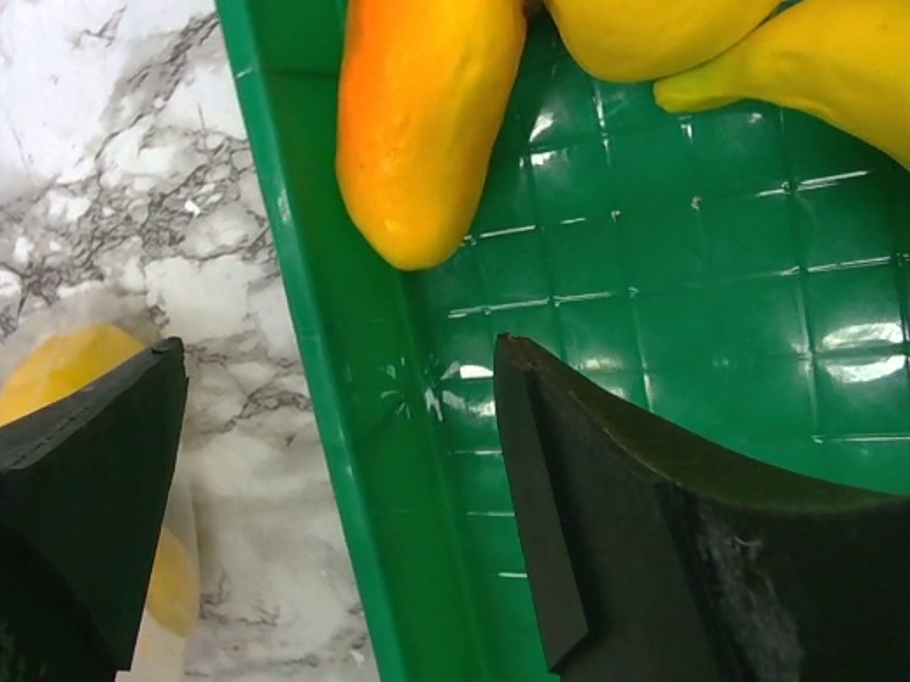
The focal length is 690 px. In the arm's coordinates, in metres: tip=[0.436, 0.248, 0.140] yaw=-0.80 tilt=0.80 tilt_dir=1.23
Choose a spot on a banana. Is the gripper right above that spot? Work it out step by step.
Banana: pixel (840, 56)
Going straight down, the gripper lands at: (486, 268)
Error right in the image ≈ 0.096 m
Error up in the image ≈ 0.063 m
Image right, in the arm's axes = (cos(yaw), sin(yaw)) = (cos(-0.80), sin(-0.80)) = (0.697, -0.717)
Image up, in the arm's axes = (-sin(yaw), cos(yaw)) = (0.717, 0.697)
Move = error right × image right + error up × image up = 0.096 × (0.697, -0.717) + 0.063 × (0.717, 0.697) = (0.112, -0.025) m
New position = tip + move = (0.436, 0.248) + (0.112, -0.025) = (0.548, 0.223) m
Distance to move = √(0.112² + (-0.025)²) = 0.115 m
Lined up (within 0.02 m)? 0.115 ≥ 0.02, so no
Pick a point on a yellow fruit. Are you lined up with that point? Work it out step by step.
Yellow fruit: pixel (436, 34)
Going straight down, the gripper lands at: (486, 268)
Error right in the image ≈ 0.002 m
Error up in the image ≈ 0.075 m
Image right, in the arm's axes = (cos(yaw), sin(yaw)) = (cos(-0.80), sin(-0.80)) = (0.697, -0.717)
Image up, in the arm's axes = (-sin(yaw), cos(yaw)) = (0.717, 0.697)
Move = error right × image right + error up × image up = 0.002 × (0.697, -0.717) + 0.075 × (0.717, 0.697) = (0.055, 0.051) m
New position = tip + move = (0.436, 0.248) + (0.055, 0.051) = (0.491, 0.299) m
Distance to move = √(0.055² + 0.051²) = 0.075 m
Lined up (within 0.02 m)? 0.075 ≥ 0.02, so no
